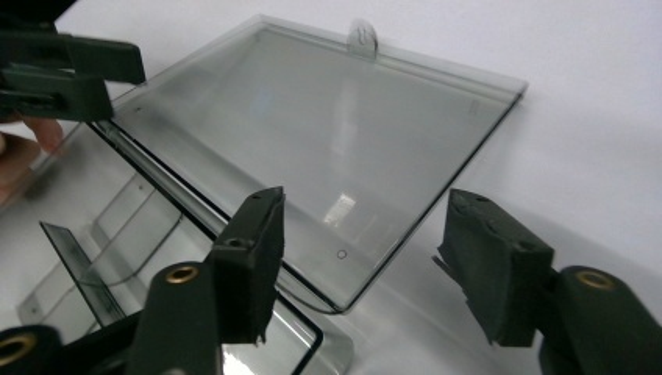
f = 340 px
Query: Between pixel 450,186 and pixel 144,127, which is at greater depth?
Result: pixel 144,127
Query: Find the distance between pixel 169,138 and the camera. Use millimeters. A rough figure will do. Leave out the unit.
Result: 223
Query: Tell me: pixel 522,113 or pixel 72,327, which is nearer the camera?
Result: pixel 522,113
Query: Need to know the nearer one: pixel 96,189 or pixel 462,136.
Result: pixel 462,136
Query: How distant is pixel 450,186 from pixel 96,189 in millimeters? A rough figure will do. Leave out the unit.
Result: 225
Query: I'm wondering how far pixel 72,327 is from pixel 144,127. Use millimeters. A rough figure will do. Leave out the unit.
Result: 132
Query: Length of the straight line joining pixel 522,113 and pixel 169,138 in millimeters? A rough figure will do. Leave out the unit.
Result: 205
